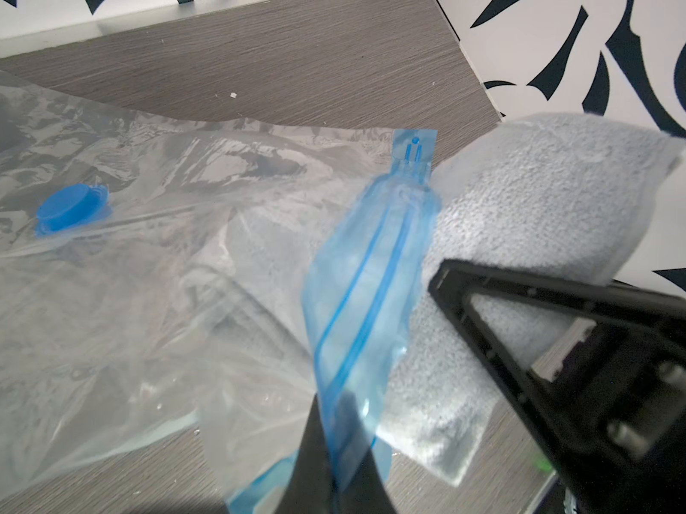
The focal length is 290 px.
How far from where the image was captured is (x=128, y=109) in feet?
0.988

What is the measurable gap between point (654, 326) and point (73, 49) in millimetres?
491

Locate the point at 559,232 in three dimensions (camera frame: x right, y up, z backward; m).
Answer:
(0.073, 0.008, -0.102)

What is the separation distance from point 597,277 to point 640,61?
0.485 meters

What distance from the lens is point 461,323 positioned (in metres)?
0.107

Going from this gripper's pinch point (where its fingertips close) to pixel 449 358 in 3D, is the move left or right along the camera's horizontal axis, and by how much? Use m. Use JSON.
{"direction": "right", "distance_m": 0.045}

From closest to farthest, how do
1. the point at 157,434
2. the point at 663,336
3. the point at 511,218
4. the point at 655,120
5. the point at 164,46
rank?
1. the point at 663,336
2. the point at 511,218
3. the point at 157,434
4. the point at 164,46
5. the point at 655,120

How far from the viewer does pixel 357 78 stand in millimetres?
415

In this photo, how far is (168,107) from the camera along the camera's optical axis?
31.6 centimetres

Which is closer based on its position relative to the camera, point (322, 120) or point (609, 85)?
point (322, 120)

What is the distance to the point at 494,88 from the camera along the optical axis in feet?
1.784

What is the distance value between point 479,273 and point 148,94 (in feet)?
1.258

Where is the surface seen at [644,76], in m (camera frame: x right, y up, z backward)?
(0.396, 0.223, -0.392)

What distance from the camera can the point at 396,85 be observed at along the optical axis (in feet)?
1.435

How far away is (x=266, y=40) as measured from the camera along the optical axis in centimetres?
37.6

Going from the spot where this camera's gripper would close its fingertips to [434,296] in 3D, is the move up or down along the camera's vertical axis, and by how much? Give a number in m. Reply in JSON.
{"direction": "up", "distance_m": 0.034}

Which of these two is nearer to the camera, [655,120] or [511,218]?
[511,218]

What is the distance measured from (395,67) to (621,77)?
1.016 ft

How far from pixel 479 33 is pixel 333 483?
0.670 meters

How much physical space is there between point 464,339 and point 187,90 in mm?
382

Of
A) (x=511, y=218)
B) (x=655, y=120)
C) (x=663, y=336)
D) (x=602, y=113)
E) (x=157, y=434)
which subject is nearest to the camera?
(x=663, y=336)

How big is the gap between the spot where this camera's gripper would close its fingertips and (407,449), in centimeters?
4.4

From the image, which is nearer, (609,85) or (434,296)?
(434,296)

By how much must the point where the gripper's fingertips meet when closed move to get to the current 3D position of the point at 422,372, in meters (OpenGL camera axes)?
(0.035, 0.006, -0.018)

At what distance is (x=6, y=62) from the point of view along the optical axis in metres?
0.270

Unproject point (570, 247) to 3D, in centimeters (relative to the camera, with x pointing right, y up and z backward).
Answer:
(7.6, 0.3, -10.1)

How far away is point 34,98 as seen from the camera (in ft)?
0.897
